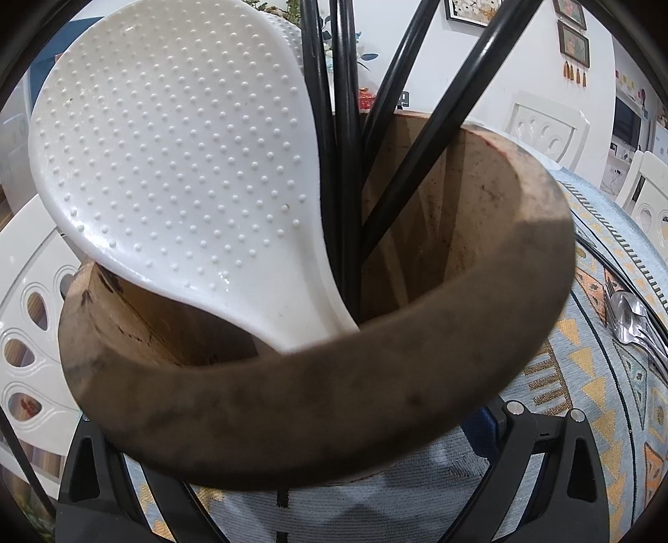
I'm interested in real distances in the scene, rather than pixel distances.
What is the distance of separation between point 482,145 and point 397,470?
0.129 meters

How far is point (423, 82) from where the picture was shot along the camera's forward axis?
27.84 inches

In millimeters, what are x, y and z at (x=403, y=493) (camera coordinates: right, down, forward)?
(33, 99, 84)

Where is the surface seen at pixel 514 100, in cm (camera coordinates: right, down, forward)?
(66.1, -64.5, 57.0)

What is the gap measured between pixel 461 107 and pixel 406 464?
14.0 cm

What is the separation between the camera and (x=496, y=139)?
0.040m

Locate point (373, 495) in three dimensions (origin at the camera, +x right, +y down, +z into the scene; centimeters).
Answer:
(2.0, 10.0, 8.6)

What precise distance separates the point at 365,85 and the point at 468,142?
0.957m

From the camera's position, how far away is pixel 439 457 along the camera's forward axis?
94 millimetres

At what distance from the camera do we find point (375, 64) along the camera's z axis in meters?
0.665

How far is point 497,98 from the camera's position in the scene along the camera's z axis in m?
0.695

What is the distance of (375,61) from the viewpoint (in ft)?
2.148

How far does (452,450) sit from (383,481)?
0.037 m

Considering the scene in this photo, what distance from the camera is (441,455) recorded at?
95mm

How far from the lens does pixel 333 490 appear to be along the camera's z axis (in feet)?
0.295

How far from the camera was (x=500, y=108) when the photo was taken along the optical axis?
721 mm
